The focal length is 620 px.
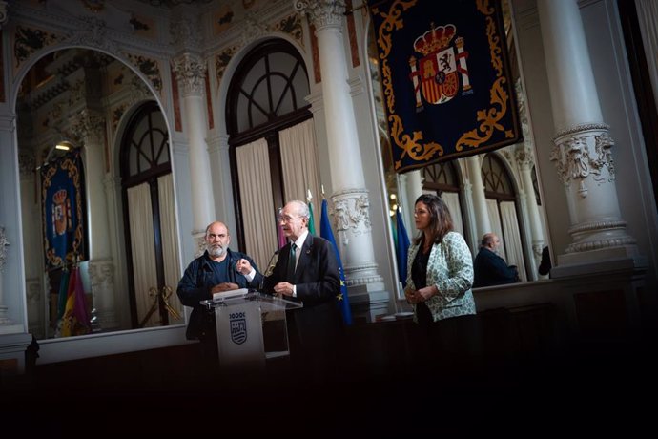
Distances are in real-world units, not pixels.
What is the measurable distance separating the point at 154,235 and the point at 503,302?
5.00 metres

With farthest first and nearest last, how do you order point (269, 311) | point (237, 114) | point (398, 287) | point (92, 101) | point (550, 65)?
point (92, 101) → point (237, 114) → point (398, 287) → point (550, 65) → point (269, 311)

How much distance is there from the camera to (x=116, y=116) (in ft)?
28.5

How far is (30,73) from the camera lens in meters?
9.88

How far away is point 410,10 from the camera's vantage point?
5.75 metres

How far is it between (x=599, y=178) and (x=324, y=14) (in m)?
3.12

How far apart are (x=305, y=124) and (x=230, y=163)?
1.20m

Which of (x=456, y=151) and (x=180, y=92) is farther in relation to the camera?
(x=180, y=92)

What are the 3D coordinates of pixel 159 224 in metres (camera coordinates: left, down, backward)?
(2.25, 0.07, -8.27)

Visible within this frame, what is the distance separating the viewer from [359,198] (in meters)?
5.84

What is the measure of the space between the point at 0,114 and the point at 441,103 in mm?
4093

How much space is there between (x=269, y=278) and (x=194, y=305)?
470mm

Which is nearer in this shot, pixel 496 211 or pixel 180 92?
pixel 496 211

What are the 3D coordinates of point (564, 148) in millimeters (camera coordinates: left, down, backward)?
(-1706, -515, -4520)

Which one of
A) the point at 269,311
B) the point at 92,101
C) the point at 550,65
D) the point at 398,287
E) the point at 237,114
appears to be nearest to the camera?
the point at 269,311

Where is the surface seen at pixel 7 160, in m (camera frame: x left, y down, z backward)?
(2.97, -0.54, -5.76)

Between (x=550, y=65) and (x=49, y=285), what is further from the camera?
(x=49, y=285)

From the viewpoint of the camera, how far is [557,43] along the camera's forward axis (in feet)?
14.9

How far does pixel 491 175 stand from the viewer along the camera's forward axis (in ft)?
20.4

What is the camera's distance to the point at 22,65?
6207mm

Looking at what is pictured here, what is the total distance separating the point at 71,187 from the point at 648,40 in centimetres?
753

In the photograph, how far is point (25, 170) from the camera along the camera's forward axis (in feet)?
34.7

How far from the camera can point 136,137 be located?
8.59m
